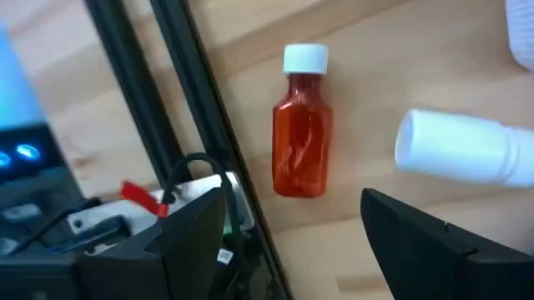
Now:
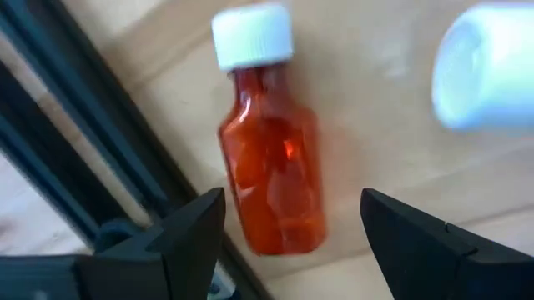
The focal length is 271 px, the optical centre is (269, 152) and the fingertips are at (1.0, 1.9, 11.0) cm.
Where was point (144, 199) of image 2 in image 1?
[211, 150]
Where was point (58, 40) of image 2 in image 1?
[185, 40]
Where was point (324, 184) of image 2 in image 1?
[330, 157]
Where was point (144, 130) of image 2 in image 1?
[220, 105]
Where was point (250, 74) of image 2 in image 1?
[300, 80]
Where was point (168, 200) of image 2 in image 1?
[228, 152]
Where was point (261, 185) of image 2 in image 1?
[292, 148]
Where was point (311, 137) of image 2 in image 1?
[329, 126]
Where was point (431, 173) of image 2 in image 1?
[391, 171]
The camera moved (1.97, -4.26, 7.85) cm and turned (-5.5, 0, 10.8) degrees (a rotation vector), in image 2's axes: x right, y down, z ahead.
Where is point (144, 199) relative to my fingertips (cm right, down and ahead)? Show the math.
Same point in image 1: (211, 150)
Lens distortion: small
Corrected for the turn = (211, 150) rotated by (5.5, 0, -10.8) degrees = (209, 135)
Disparity in x = 209 - 144 = 65 px
Pixels from centre = 209 - 269 = -60 px
Depth = (focal length · move right - pixels from centre · move ahead) / disparity = (271 · 1.97 - (-60) · 7.85) / 65 = (533.87 - (-471)) / 65 = 1004.87 / 65 = 15.5 cm
Right of the camera = (x - centre x) · depth / focal length = (144 - 269) · 15.5 / 271 = -7.1 cm
Down from the camera = (y - centre y) · depth / focal length = (199 - 152) · 15.5 / 271 = 2.7 cm
Offset = (right, down, depth) - fingertips = (-7.1, 2.7, 15.5) - (1.0, 1.9, 11.0) = (-8.1, 0.8, 4.5) cm
Between the fingers? no
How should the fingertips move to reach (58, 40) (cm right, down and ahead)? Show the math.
Same point in image 1: (185, 40)
Lens distortion: small
Corrected for the turn = (185, 40) rotated by (5.5, 0, -10.8) degrees = (159, 27)
Disparity in x = 159 - 58 = 101 px
Pixels from centre = 159 - 269 = -110 px
Depth = (focal length · move right - pixels from centre · move ahead) / disparity = (271 · 1.97 - (-110) · 7.85) / 101 = (533.87 - (-863.5)) / 101 = 1397.37 / 101 = 13.8 cm
Right of the camera ≈ -10.9 cm
Down from the camera ≈ -5.8 cm
Offset = (right, down, depth) - fingertips = (-10.9, -5.8, 13.8) - (1.0, 1.9, 11.0) = (-11.9, -7.7, 2.8) cm
Between the fingers? no
